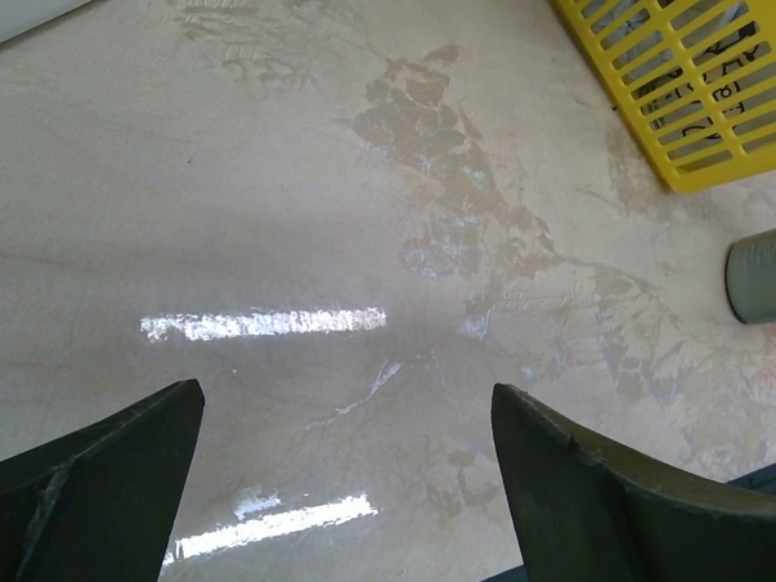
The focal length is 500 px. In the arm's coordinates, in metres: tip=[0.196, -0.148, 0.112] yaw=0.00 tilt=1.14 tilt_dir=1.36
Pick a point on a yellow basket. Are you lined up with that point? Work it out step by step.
Yellow basket: pixel (686, 67)
Where the gripper would land if lowered vertically: (261, 414)
Error right in the image ≈ 0.272 m
Error up in the image ≈ 0.245 m
Image right, in the arm's axes = (cos(yaw), sin(yaw)) = (cos(0.00), sin(0.00)) = (1.000, 0.000)
Image up, in the arm's axes = (-sin(yaw), cos(yaw)) = (0.000, 1.000)
Move = error right × image right + error up × image up = 0.272 × (1.000, 0.000) + 0.245 × (0.000, 1.000) = (0.272, 0.245) m
Goal = tip + move = (0.196, -0.148) + (0.272, 0.245) = (0.468, 0.097) m
Distance to move = √(0.272² + 0.245²) = 0.366 m
Lined up (within 0.02 m)? 0.366 ≥ 0.02, so no
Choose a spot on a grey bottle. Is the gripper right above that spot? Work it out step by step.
Grey bottle: pixel (752, 258)
Where the gripper would land if lowered vertically: (261, 414)
Error right in the image ≈ 0.404 m
Error up in the image ≈ 0.138 m
Image right, in the arm's axes = (cos(yaw), sin(yaw)) = (cos(0.00), sin(0.00)) = (1.000, 0.000)
Image up, in the arm's axes = (-sin(yaw), cos(yaw)) = (0.000, 1.000)
Move = error right × image right + error up × image up = 0.404 × (1.000, 0.000) + 0.138 × (0.000, 1.000) = (0.404, 0.138) m
Goal = tip + move = (0.196, -0.148) + (0.404, 0.138) = (0.600, -0.010) m
Distance to move = √(0.404² + 0.138²) = 0.427 m
Lined up (within 0.02 m)? 0.427 ≥ 0.02, so no
